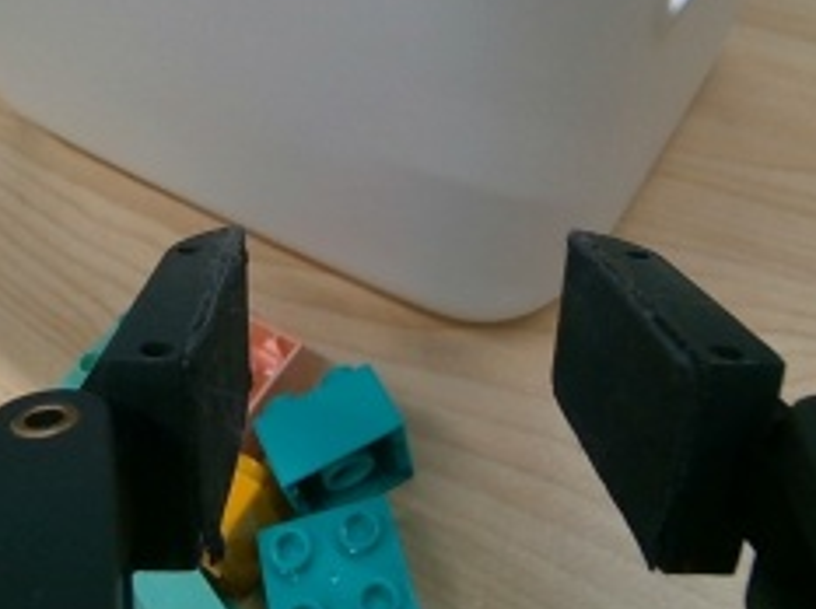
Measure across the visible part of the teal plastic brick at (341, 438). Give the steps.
Physical size ~ 3.1 cm
Endpoints: (274, 472), (396, 411)
Size in the image = sqrt((396 - 274)**2 + (472 - 411)**2) = 136 px
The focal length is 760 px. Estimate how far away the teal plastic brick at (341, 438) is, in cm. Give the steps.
Depth = focal length * physical size / size in the image = 760 * 3.1 / 136 = 17.3 cm
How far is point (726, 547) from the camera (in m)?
0.08
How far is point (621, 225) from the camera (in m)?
0.24
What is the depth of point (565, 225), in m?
0.18
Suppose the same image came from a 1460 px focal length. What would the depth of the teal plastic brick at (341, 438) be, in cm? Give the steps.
Depth = focal length * physical size / size in the image = 1460 * 3.1 / 136 = 33.3 cm
